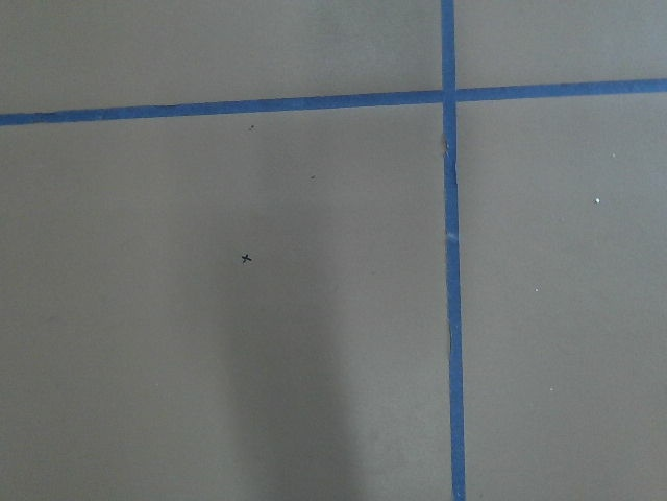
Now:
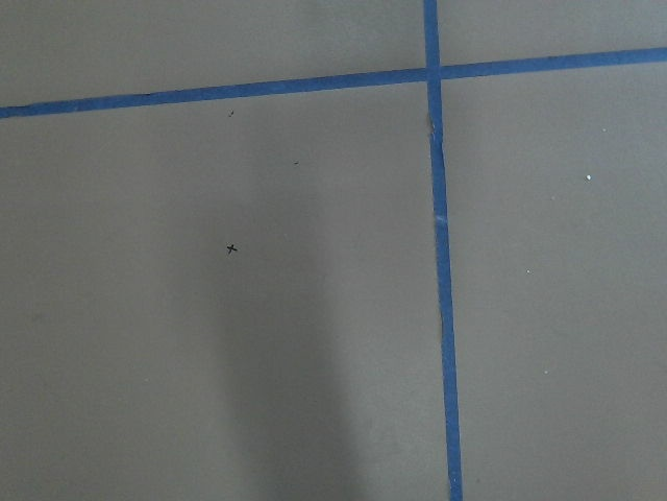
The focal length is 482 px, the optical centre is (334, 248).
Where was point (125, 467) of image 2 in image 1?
[133, 470]
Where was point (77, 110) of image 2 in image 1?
[101, 118]
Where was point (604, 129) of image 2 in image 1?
[614, 155]
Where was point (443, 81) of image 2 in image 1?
[458, 104]
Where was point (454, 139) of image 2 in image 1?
[468, 159]
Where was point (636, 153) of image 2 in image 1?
[644, 179]
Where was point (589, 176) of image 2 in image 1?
[598, 200]
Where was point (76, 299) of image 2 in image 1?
[92, 302]
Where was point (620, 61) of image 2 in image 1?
[630, 89]
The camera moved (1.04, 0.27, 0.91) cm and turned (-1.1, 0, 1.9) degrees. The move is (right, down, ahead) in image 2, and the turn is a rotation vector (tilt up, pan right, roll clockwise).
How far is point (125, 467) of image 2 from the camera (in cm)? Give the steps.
In image 1: (133, 470)
Lens distortion: small
Without the rotation = (133, 470) rotated by (1.1, 0, -1.9) degrees = (142, 465)
Disparity in x = 142 - 125 = 17 px
Pixels from centre = 142 - 334 = -192 px
Depth = (focal length · move right - pixels from centre · move ahead) / disparity = (482 · 1.04 - (-192) · 0.91) / 17 = (501.28 - (-174.72)) / 17 = 676 / 17 = 39.8 cm
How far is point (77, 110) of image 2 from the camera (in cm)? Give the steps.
In image 1: (101, 118)
Lens distortion: small
Without the rotation = (101, 118) rotated by (1.1, 0, -1.9) degrees = (95, 116)
Disparity in x = 95 - 77 = 18 px
Pixels from centre = 95 - 334 = -239 px
Depth = (focal length · move right - pixels from centre · move ahead) / disparity = (482 · 1.04 - (-239) · 0.91) / 18 = (501.28 - (-217.49)) / 18 = 718.77 / 18 = 39.9 cm
